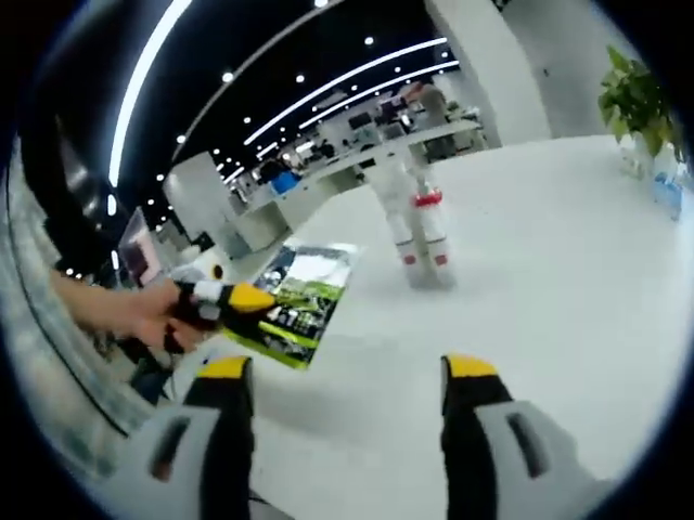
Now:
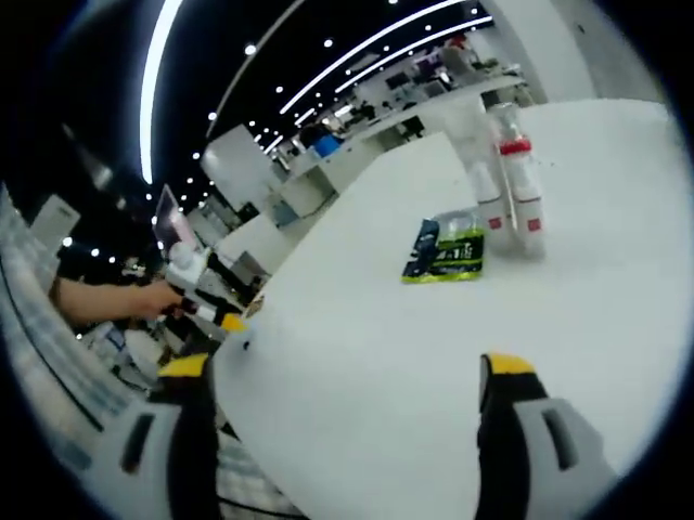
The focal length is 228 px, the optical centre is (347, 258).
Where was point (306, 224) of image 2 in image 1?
[259, 258]
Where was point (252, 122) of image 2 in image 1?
[216, 150]
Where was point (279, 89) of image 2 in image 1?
[246, 120]
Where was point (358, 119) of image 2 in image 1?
[318, 157]
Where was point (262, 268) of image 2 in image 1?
hidden
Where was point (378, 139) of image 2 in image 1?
[334, 179]
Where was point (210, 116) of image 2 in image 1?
[179, 139]
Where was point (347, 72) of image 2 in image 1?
[313, 108]
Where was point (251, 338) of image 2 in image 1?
[208, 357]
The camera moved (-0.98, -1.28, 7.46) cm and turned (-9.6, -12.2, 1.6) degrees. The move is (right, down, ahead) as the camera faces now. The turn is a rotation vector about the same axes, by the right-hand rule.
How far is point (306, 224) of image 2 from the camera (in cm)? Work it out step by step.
Same point in image 1: (259, 258)
Lens distortion: small
With the camera's turn undone = (259, 258) rotated by (9.6, 12.2, -1.6) degrees = (310, 222)
Shift in x = 310 - 306 = 4 px, too small to triangulate
Depth ≈ 355.7 cm
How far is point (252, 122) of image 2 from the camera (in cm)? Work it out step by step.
Same point in image 1: (216, 150)
Lens distortion: too large to triangulate
Depth ≈ 434.9 cm
